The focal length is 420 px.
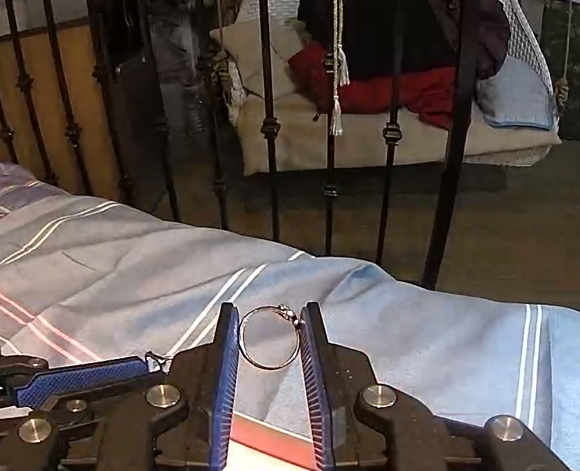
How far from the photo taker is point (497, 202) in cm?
148.2

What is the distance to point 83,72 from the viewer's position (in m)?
0.75

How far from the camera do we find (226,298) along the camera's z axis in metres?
0.41

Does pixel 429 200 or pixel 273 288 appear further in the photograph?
pixel 429 200

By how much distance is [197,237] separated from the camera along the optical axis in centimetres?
48.1

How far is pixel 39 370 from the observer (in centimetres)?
13.2

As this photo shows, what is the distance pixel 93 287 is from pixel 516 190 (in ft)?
5.26

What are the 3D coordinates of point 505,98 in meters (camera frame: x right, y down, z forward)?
(0.666, -0.406, 1.131)

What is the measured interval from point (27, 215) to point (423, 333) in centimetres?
54.6

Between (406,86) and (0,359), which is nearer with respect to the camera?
(0,359)

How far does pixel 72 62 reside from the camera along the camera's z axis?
0.74 metres

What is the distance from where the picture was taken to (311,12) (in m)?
1.26

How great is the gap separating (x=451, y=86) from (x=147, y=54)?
100.0 cm

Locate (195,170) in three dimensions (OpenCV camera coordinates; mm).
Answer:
(-385, -266, 1693)

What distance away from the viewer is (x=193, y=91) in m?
1.90

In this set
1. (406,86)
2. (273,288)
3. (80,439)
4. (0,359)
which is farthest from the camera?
(406,86)

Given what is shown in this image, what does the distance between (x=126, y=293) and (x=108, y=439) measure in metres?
0.37
